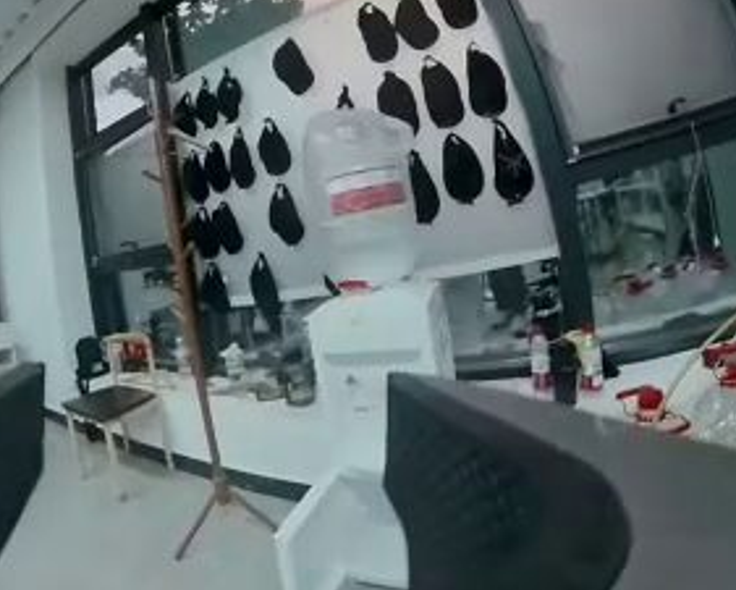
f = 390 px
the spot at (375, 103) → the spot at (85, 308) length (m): 2.16
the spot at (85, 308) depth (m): 2.15
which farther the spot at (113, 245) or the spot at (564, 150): spot at (113, 245)
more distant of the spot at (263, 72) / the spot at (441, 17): spot at (263, 72)
